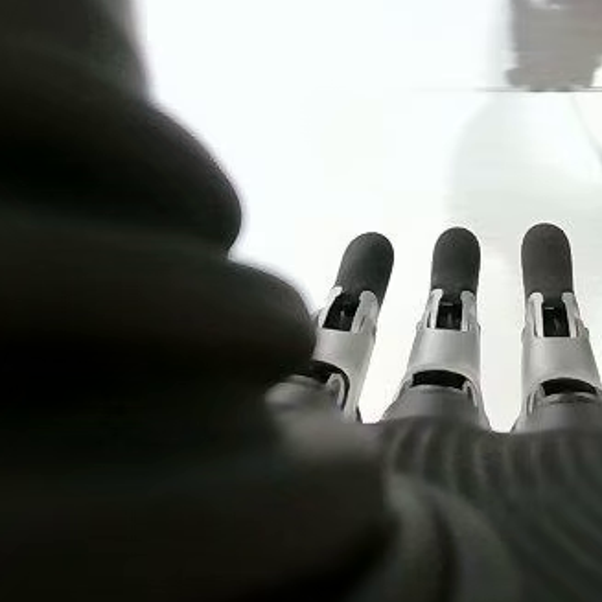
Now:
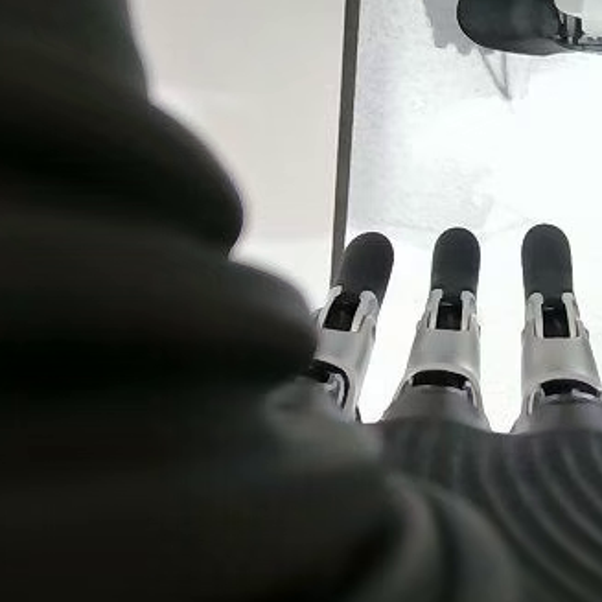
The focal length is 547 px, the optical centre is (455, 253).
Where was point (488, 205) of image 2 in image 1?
[278, 45]
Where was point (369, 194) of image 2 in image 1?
[172, 58]
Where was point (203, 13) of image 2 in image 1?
out of view
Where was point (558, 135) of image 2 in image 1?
out of view
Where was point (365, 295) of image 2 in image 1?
on the gripper
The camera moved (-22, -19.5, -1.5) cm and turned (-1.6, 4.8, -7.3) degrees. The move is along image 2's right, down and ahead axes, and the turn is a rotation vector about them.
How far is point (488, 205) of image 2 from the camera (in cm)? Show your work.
Same point in image 1: (278, 45)
Lens distortion: small
Corrected for the turn = (278, 45) rotated by (1.6, -4.8, 7.3) degrees = (254, -4)
Disparity in x = 254 - 488 = -234 px
Pixels from centre = 254 - 455 = -201 px
Depth = (focal length × move right - pixels from centre × move ahead) / disparity = (547 × (-22) - (-201) × (-1.5)) / (-234) = (-12034 - 301.5) / (-234) = -12335.5 / (-234) = 52.7 cm
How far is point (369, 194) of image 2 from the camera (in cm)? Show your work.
Same point in image 1: (172, 58)
Lens distortion: small
Corrected for the turn = (172, 58) rotated by (1.6, -4.8, 7.3) degrees = (138, -9)
Disparity in x = 138 - 369 = -231 px
Pixels from centre = 138 - 455 = -317 px
Depth = (focal length × move right - pixels from centre × move ahead) / disparity = (547 × (-22) - (-317) × (-1.5)) / (-231) = (-12034 - 475.5) / (-231) = -12509.5 / (-231) = 54.2 cm
